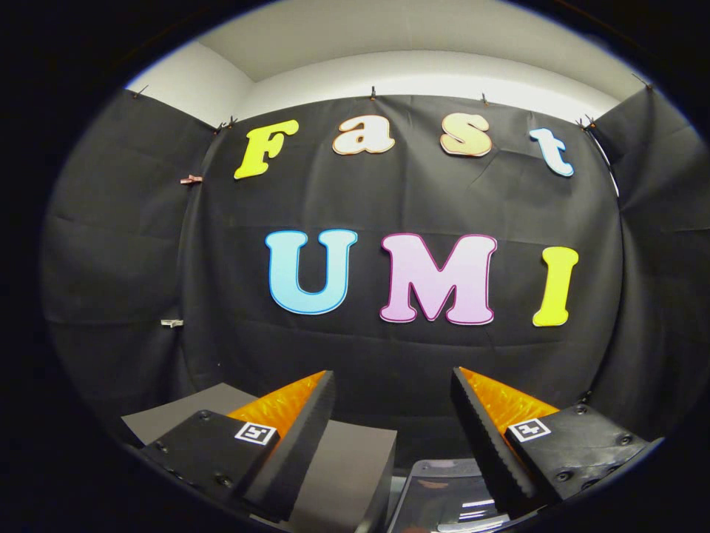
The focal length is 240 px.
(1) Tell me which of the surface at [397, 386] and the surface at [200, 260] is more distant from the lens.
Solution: the surface at [200, 260]
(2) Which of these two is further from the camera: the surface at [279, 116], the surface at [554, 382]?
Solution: the surface at [279, 116]
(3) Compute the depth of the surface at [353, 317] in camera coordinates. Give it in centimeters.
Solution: roughly 76.8 cm
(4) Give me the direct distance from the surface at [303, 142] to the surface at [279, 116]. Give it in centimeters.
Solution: roughly 32.2 cm
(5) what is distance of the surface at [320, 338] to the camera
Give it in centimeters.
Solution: roughly 79.4 cm
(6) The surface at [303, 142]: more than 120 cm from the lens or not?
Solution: nope
